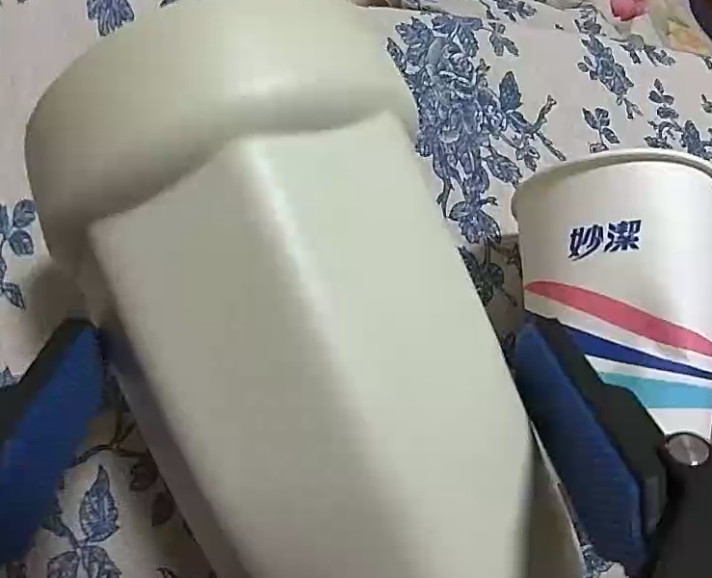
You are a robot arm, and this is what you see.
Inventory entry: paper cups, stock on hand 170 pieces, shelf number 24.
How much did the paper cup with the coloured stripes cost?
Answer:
Can't tell from the photo.
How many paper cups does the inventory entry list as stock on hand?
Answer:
The entry lists 170 pieces in stock.
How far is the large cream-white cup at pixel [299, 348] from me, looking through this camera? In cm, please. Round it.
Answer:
9 cm
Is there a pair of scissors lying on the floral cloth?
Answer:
No, there are no scissors on the cloth.
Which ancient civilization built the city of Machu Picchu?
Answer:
The Inca
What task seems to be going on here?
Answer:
The gripper seems to be grasping or about to pick up a large cream-white object.
